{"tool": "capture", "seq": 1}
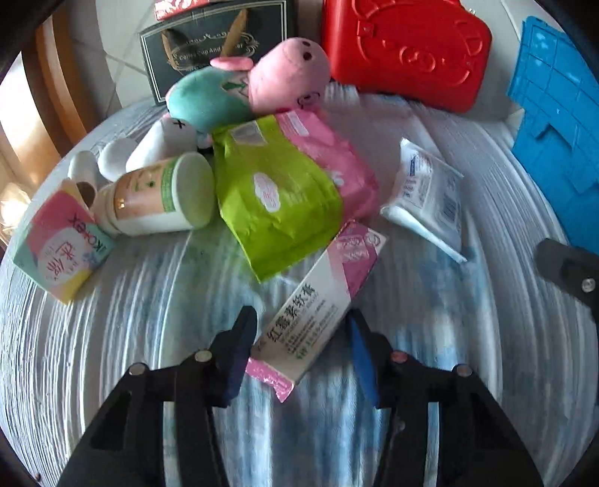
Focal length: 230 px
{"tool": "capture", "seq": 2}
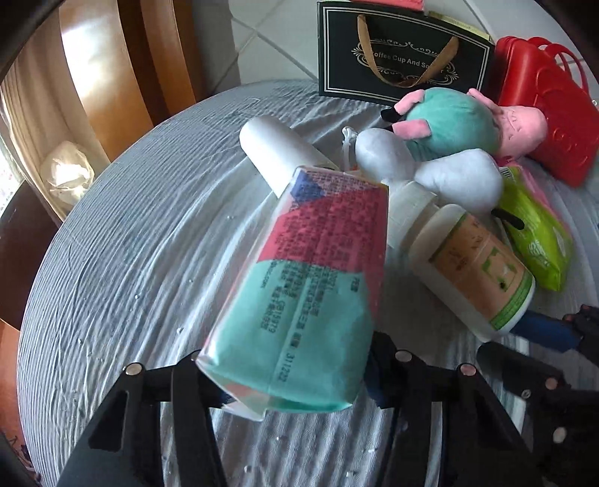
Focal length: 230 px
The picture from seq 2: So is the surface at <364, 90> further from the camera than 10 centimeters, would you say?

Yes.

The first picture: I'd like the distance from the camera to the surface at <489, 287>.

Roughly 13.0 centimeters.

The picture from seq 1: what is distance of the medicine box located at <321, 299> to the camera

I'd estimate 11.3 centimeters.

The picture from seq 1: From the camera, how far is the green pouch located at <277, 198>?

Estimated at 12.7 centimeters.

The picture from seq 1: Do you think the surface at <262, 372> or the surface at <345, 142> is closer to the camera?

The nearer one is the surface at <262, 372>.

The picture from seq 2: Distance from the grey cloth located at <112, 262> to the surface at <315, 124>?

Roughly 26.6 centimeters in a straight line.

